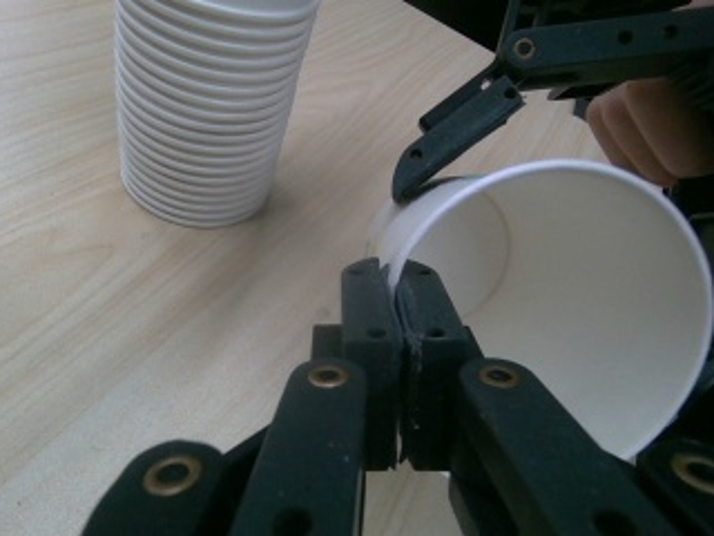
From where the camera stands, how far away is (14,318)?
168 mm

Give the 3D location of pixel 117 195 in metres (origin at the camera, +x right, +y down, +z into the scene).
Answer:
(-0.111, -0.034, 0.219)

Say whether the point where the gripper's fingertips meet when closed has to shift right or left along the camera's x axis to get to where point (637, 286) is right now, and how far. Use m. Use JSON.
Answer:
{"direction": "right", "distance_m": 0.050}

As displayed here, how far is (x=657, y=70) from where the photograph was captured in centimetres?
12.8

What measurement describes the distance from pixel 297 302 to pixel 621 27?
0.15 m

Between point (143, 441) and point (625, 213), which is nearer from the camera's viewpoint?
point (625, 213)

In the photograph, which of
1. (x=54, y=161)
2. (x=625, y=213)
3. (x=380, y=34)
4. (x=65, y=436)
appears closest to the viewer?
(x=625, y=213)

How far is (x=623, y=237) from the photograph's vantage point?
0.324 feet

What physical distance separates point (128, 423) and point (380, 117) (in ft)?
0.84

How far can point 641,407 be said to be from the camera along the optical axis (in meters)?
0.10

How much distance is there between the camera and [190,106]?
0.18 m

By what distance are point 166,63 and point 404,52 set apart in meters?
0.30

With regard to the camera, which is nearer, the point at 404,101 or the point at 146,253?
the point at 146,253

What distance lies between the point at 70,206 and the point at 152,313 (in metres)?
0.07

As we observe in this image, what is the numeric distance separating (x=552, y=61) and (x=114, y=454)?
0.17 metres

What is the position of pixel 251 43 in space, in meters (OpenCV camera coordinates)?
(-0.036, -0.076, 0.163)

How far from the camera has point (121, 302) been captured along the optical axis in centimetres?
18.6

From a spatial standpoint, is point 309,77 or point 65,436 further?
point 309,77

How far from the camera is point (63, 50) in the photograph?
273 mm

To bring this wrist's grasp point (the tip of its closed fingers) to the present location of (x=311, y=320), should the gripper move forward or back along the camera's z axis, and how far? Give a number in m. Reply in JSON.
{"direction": "forward", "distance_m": 0.097}

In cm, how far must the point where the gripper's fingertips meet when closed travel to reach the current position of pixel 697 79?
10.0

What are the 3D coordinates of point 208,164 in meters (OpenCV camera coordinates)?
(-0.061, -0.043, 0.198)

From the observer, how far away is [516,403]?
0.06 m

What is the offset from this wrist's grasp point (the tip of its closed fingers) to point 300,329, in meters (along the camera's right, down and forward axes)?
(-0.030, 0.019, 0.092)

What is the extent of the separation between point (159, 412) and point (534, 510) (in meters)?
0.15

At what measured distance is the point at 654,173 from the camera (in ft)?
0.53

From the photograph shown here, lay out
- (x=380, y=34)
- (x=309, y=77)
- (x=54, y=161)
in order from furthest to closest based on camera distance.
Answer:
1. (x=380, y=34)
2. (x=309, y=77)
3. (x=54, y=161)
